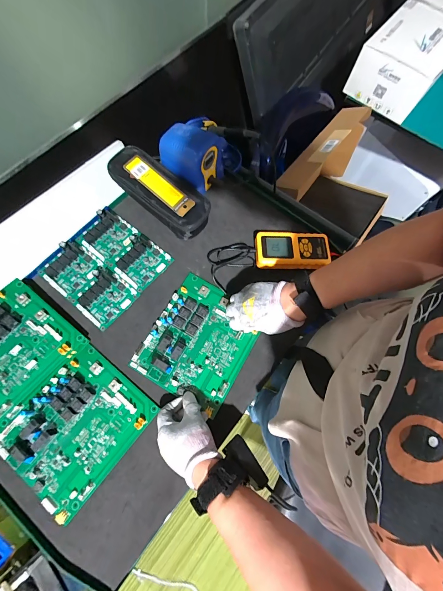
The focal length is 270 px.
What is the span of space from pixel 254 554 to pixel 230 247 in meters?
0.452

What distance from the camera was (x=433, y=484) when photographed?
0.151 meters

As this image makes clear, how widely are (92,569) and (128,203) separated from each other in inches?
23.89

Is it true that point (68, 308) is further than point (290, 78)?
No

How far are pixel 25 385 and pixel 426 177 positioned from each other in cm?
133.2

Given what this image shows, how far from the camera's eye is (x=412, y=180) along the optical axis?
3.369 ft

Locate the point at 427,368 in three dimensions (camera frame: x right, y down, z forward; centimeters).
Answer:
(13.9, 4.9, 18.4)

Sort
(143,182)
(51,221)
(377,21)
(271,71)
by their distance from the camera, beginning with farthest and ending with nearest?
(377,21), (271,71), (51,221), (143,182)

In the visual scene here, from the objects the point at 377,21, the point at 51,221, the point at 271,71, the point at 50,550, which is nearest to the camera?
the point at 50,550

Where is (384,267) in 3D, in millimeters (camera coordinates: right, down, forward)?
(208, -36, 348)

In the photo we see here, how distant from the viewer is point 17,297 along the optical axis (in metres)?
0.476

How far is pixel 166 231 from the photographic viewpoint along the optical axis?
0.560 metres

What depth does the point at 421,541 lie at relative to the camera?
0.146 m

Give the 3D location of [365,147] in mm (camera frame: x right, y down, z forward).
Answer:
(564, -582, 1072)

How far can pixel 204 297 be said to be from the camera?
1.684 ft

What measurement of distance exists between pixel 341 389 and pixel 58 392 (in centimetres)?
42.5

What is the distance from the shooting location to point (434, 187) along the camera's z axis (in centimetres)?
100.4

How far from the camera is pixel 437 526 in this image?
14.3 cm

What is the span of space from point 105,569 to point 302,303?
1.514 feet

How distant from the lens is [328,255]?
20.62 inches

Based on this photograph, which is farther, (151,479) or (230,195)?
(230,195)

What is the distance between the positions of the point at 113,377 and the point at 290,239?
408mm

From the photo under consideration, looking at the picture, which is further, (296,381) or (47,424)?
(47,424)
